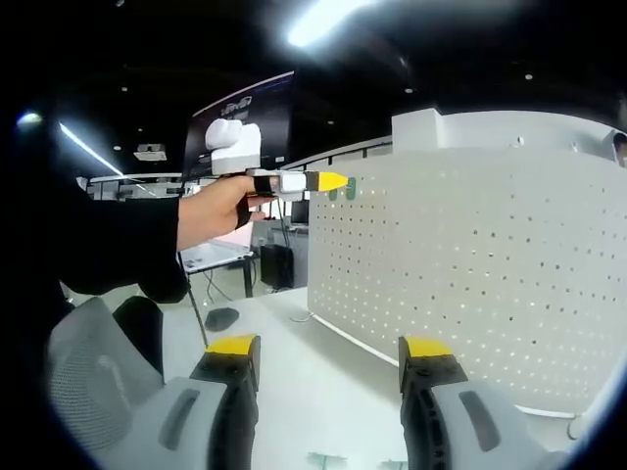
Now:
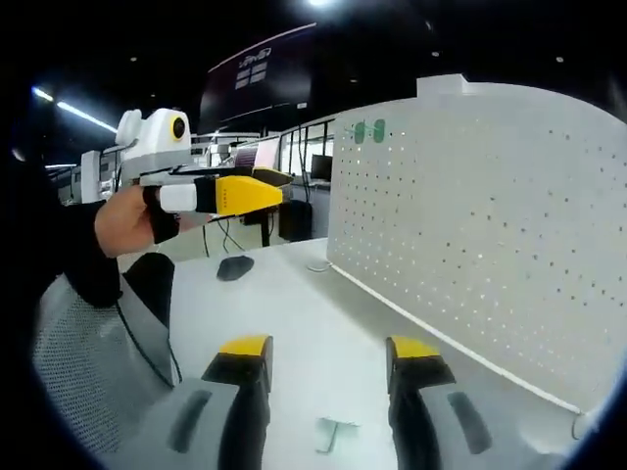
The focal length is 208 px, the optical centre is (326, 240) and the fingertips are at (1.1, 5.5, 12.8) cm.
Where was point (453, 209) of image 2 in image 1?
[431, 244]
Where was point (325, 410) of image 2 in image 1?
[314, 446]
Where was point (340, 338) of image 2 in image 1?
[325, 384]
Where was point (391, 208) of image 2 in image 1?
[369, 249]
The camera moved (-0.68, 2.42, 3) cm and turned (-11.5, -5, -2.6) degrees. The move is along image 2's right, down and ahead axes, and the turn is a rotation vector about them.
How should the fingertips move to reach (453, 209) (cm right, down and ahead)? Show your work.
Match in image 1: (431, 244)
Lens distortion: too large to triangulate
Estimated depth: about 24.4 cm
Right of the camera: about 17.3 cm
Down from the camera: about -4.3 cm
From the fingertips = (right, down, depth) - fingertips = (17.3, -4.3, 24.4) - (1.1, 5.5, 12.8) = (16.2, -9.8, 11.6) cm
Is that point where the fingertips would close? no
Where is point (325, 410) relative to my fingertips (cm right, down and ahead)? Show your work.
Match in image 1: (314, 446)
Lens distortion: too large to triangulate
Estimated depth: about 17.0 cm
Right of the camera: about -0.1 cm
Down from the camera: about 18.6 cm
From the fingertips = (right, down, depth) - fingertips = (-0.1, 18.6, 17.0) - (1.1, 5.5, 12.8) = (-1.2, 13.1, 4.2) cm
Is that point where the fingertips would close? no
